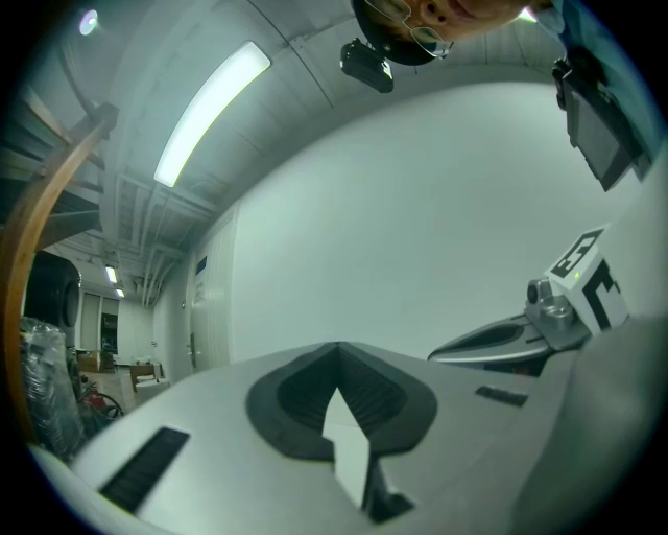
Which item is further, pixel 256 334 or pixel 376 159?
pixel 256 334

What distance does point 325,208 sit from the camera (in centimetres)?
58.8

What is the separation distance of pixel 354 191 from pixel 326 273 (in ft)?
1.028

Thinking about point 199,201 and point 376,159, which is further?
point 199,201

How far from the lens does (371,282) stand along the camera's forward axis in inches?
17.67

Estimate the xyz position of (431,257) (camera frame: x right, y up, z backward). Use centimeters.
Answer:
(26.3, 2.2, -38.5)

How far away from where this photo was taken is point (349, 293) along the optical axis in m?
0.474

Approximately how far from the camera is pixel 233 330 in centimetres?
70.9

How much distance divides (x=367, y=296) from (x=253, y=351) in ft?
1.892

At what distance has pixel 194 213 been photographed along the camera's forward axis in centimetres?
110.8

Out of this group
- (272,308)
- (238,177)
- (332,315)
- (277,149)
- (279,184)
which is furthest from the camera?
(238,177)

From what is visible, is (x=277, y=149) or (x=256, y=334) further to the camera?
(x=277, y=149)

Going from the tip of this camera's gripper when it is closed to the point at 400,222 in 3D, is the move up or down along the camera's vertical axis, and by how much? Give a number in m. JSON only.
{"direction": "up", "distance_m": 0.185}

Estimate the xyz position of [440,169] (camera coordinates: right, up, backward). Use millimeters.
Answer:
(349, 314, -410)

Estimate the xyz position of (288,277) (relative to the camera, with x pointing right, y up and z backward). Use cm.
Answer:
(-17.7, -4.6, -59.9)

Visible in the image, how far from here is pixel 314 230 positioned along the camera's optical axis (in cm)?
58.8

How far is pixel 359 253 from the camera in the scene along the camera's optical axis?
0.485m

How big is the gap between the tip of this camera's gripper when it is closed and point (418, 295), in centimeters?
34.7

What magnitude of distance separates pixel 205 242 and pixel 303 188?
111.3cm

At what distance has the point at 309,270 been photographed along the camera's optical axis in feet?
1.840

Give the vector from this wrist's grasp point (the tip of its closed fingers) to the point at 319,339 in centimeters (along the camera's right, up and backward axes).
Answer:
(-5.4, -18.6, -37.3)

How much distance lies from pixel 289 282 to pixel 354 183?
1.481ft

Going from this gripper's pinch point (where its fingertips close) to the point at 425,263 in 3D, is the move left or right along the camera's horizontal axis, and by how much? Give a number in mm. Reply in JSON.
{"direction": "right", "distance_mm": 237}

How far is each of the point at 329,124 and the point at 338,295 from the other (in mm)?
926

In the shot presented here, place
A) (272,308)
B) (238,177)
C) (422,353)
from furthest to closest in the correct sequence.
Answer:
1. (238,177)
2. (272,308)
3. (422,353)

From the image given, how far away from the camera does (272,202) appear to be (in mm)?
764

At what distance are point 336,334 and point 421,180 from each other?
564 millimetres
